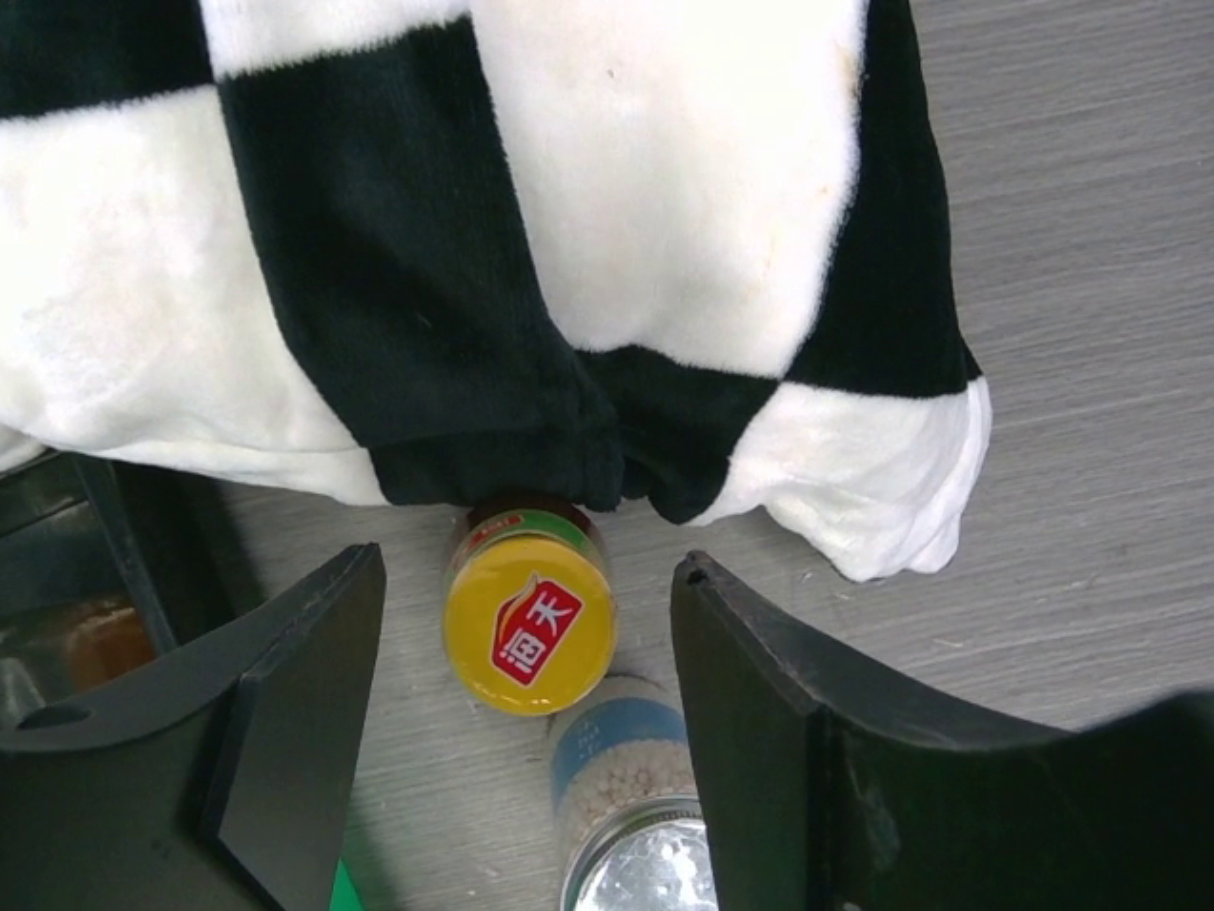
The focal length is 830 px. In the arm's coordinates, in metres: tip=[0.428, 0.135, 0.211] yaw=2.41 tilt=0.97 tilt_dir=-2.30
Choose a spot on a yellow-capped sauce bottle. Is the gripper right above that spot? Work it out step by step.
Yellow-capped sauce bottle: at (526, 572)
Spot straight below the gripper: (520, 567)
Error right in the image ≈ 0.001 m
Error up in the image ≈ -0.001 m
Image right, in the arm's axes = (cos(yaw), sin(yaw)) = (cos(2.41), sin(2.41)) = (-0.744, 0.668)
Image up, in the arm's axes = (-sin(yaw), cos(yaw)) = (-0.668, -0.744)
Move = error right · image right + error up · image up = 0.001 · (-0.744, 0.668) + (-0.001) · (-0.668, -0.744) = (0.000, 0.001) m
Target = tip + move = (0.428, 0.135) + (0.000, 0.001) = (0.428, 0.136) m
Length of the move = √(0.000² + 0.001²) = 0.001 m
Lined up (within 0.02 m)? 0.001 < 0.02, so yes
